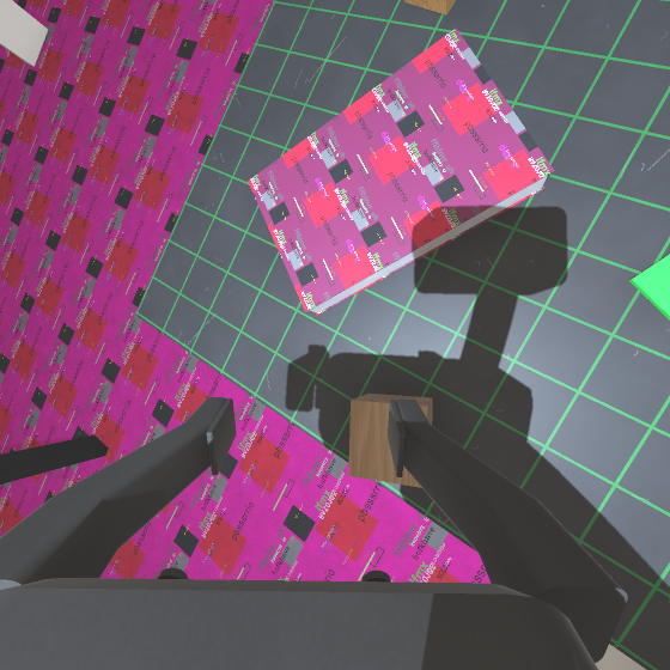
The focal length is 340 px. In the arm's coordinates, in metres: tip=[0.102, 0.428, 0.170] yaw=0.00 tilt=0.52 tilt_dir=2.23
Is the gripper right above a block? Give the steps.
Block: pixel (373, 438)
Where the gripper would land: (385, 387)
Offset right in the picture ≈ 0.002 m
Offset up in the picture ≈ -0.031 m
Picture right, in the arm's axes = (cos(yaw), sin(yaw)) = (cos(0.00), sin(0.00)) = (1.000, 0.000)
Picture up, in the arm's axes = (-sin(yaw), cos(yaw)) = (0.000, 1.000)
Move = offset right · picture right + offset up · picture up = 0.002 · (1.000, 0.000) + (-0.031) · (0.000, 1.000) = (0.002, -0.031) m
New position = tip + move = (0.102, 0.428) + (0.002, -0.031) = (0.104, 0.397) m
Distance to move = √(0.002² + (-0.031)²) = 0.031 m
Lined up (within 0.02 m)? 0.031 ≥ 0.02, so no
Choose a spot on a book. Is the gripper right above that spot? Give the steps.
Book: pixel (397, 176)
Where the gripper would land: (385, 387)
Offset right in the picture ≈ 0.016 m
Offset up in the picture ≈ 0.168 m
Picture right, in the arm's axes = (cos(yaw), sin(yaw)) = (cos(0.00), sin(0.00)) = (1.000, 0.000)
Picture up, in the arm's axes = (-sin(yaw), cos(yaw)) = (0.000, 1.000)
Move = offset right · picture right + offset up · picture up = 0.016 · (1.000, 0.000) + 0.168 · (0.000, 1.000) = (0.016, 0.168) m
New position = tip + move = (0.102, 0.428) + (0.016, 0.168) = (0.118, 0.596) m
Distance to move = √(0.016² + 0.168²) = 0.169 m
Lined up (within 0.02 m)? 0.169 ≥ 0.02, so no
